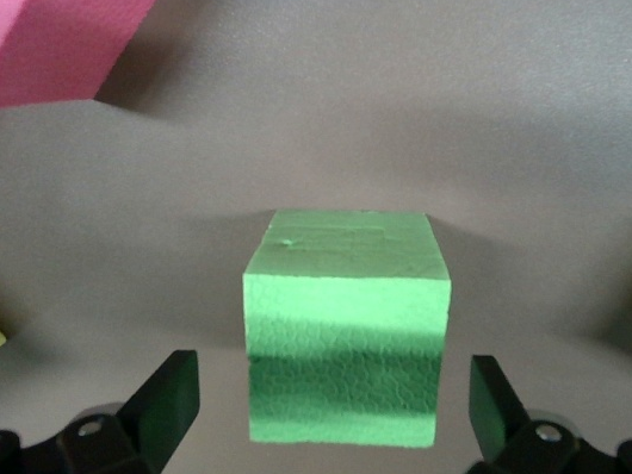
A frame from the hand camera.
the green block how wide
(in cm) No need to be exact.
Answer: About 6 centimetres.
